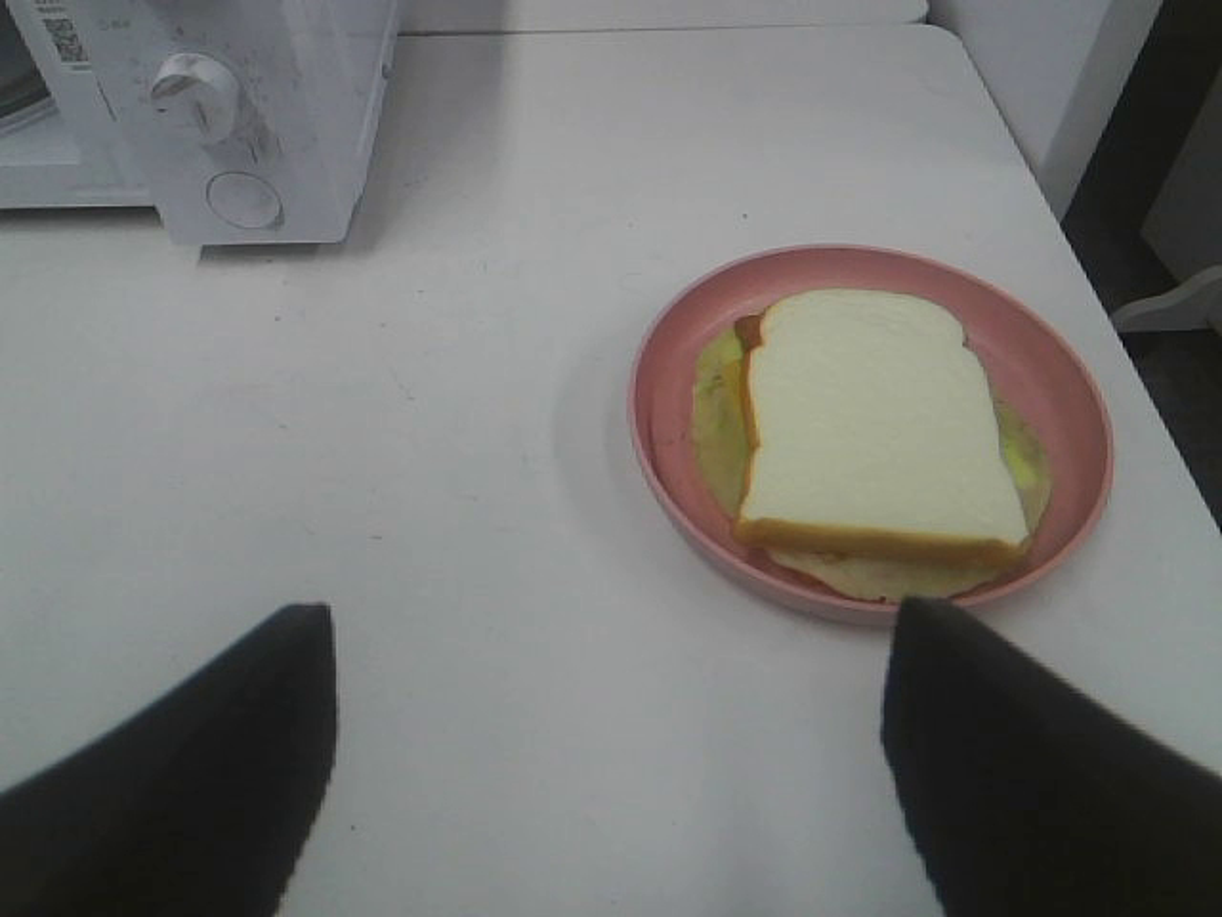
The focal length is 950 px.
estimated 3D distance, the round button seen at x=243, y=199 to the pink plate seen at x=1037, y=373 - 16 inches
